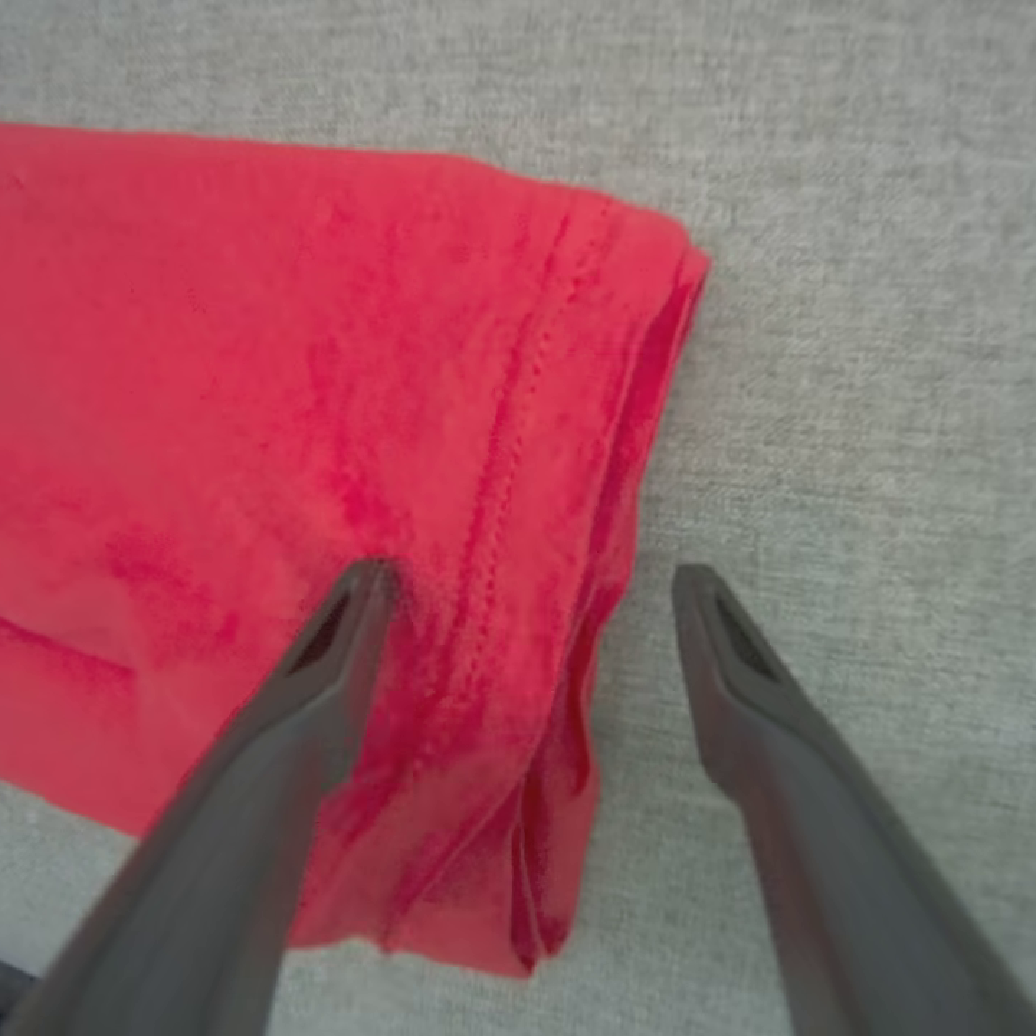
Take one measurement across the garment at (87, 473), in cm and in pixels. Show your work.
Physical size ≈ 13.9 cm
Edges: (23, 785), (157, 136)
Size in pixels = √((157 − 23)² + (785 − 136)²) = 663 px
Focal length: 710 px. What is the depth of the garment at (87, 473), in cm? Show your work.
Distance = focal length × physical size / size in pixels = 710 × 13.9 / 663 = 14.9 cm
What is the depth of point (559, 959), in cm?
12.8
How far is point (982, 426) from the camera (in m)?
0.10
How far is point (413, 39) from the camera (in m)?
0.12
